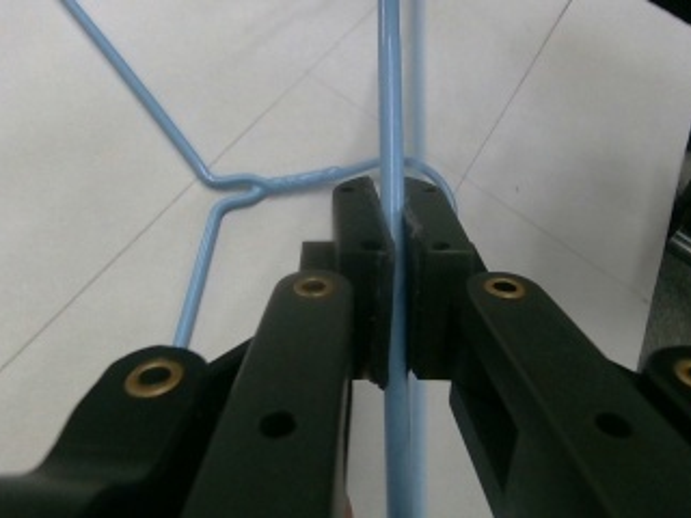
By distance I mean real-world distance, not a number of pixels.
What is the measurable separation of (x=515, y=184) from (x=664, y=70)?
175mm

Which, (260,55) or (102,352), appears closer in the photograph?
(102,352)

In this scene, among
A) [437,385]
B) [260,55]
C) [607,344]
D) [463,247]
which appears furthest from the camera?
[260,55]

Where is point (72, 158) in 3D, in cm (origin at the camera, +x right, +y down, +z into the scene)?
(-10.4, -3.8, 17.8)

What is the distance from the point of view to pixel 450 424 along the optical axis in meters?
0.169

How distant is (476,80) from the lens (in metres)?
0.257

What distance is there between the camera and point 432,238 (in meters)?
0.091

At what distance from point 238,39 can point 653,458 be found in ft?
0.770

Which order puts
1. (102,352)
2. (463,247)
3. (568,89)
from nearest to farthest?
(463,247) → (102,352) → (568,89)

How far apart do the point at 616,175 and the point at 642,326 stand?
8.7 centimetres

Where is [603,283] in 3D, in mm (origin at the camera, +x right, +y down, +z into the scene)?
(121, 12, 218)

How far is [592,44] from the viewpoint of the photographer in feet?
0.986

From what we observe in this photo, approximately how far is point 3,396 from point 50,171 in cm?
8.1

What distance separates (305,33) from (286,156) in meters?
0.081

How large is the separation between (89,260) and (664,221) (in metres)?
0.273

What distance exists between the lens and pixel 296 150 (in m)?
0.206

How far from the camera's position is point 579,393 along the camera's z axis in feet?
0.189

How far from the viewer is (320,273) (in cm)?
8.5

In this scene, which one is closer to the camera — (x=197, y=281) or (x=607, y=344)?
(x=197, y=281)

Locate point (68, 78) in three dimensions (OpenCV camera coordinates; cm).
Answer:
(-11.5, -7.5, 19.2)

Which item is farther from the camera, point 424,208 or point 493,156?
point 493,156

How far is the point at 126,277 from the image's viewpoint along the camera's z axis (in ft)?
0.537

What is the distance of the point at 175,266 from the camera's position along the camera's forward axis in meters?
0.170
